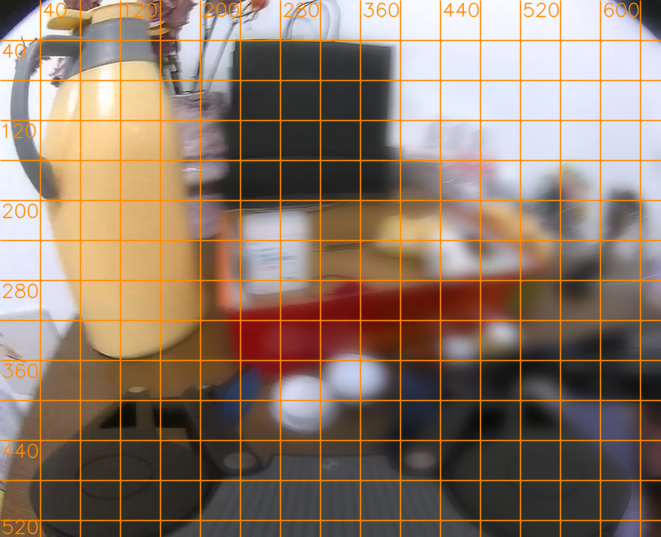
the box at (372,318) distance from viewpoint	220 millimetres
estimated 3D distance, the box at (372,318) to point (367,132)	349 millimetres
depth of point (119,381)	207 millimetres
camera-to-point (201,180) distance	406 millimetres
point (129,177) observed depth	173 millimetres
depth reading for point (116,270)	193 millimetres
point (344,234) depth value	427 millimetres
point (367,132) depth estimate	433 millimetres
